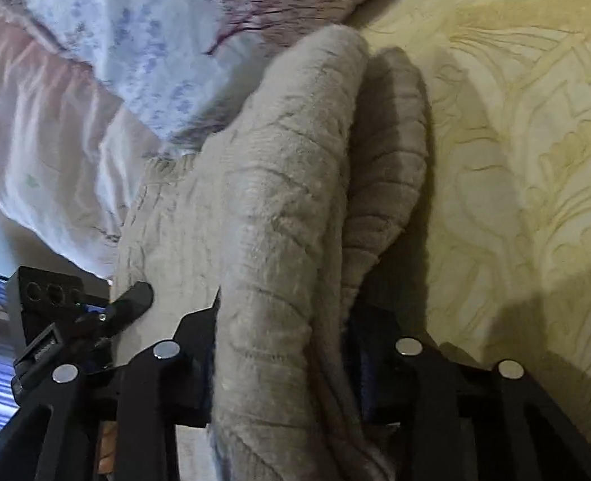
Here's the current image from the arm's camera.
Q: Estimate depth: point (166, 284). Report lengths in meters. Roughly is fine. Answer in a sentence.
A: Along the camera's viewing axis, point (166, 284) is 0.20 m out.
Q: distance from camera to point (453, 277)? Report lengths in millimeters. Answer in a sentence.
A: In this image, the depth of point (453, 277) is roughly 109 mm.
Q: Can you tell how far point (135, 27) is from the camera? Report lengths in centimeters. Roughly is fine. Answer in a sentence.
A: Measured from the camera, point (135, 27) is 19 cm away.
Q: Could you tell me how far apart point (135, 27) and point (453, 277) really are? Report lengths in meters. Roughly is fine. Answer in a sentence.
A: Going straight from point (135, 27) to point (453, 277) covers 0.24 m.
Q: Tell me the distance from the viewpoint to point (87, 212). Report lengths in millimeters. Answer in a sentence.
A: From the viewpoint of this photo, point (87, 212) is 448 mm away.
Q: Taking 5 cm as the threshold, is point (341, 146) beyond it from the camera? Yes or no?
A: yes
